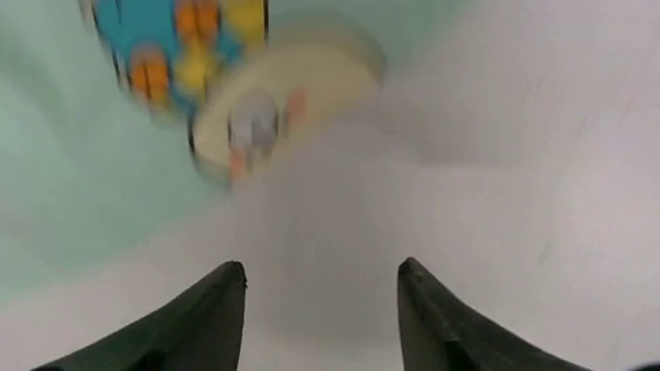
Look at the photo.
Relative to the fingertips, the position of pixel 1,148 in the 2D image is higher.
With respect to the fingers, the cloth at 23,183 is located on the left.
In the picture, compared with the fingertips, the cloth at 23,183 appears higher.
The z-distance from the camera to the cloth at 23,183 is 0.22 meters.
